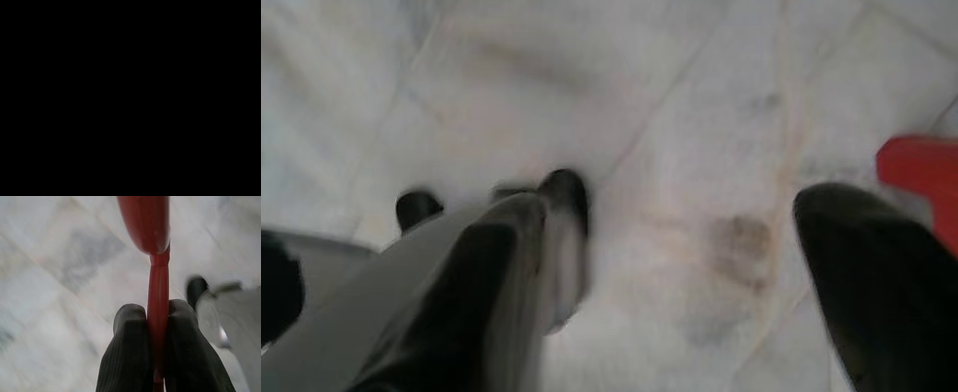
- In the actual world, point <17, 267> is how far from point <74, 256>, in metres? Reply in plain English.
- 0.222m
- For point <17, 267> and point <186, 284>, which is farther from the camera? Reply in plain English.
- Point <17, 267> lies farther out.
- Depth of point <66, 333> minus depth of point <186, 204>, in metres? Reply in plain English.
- Estimated 0.122m.
